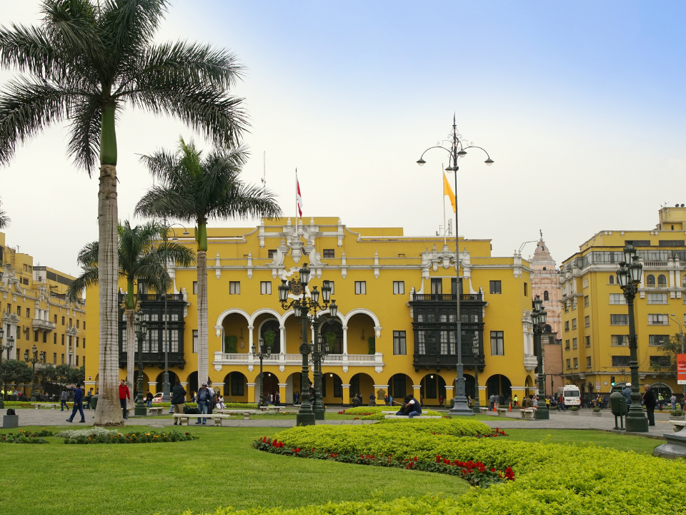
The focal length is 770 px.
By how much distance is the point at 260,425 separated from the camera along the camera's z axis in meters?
23.4

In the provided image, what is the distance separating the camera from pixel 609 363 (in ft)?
228

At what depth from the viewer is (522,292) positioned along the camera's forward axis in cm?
5712

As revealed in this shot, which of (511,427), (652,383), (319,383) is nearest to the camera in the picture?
(511,427)

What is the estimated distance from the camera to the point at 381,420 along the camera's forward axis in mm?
22330

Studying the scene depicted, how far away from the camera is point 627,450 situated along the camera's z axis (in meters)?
14.6

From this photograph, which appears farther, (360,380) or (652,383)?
(652,383)

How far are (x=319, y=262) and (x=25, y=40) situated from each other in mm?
39635

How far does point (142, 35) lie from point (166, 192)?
13.6 meters

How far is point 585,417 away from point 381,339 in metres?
20.3

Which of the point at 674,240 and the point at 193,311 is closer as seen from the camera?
the point at 193,311

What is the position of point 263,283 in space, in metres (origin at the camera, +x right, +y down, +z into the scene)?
(-5.86, 1.92, 56.37)

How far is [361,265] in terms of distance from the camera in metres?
56.9

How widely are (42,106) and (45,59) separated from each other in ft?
4.06

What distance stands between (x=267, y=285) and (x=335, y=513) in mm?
50140

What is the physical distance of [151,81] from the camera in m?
18.9

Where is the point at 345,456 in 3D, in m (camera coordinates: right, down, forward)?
(0.04, 3.27, 12.64)

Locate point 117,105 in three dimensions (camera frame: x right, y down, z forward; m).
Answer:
(-5.75, -3.87, 19.42)

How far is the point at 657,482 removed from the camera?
777cm

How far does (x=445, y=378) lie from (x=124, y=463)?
4599 centimetres

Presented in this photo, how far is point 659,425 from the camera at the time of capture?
25.3m

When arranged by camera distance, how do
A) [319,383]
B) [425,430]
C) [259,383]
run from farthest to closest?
[259,383] > [319,383] > [425,430]

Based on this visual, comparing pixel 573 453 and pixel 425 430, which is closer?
pixel 573 453
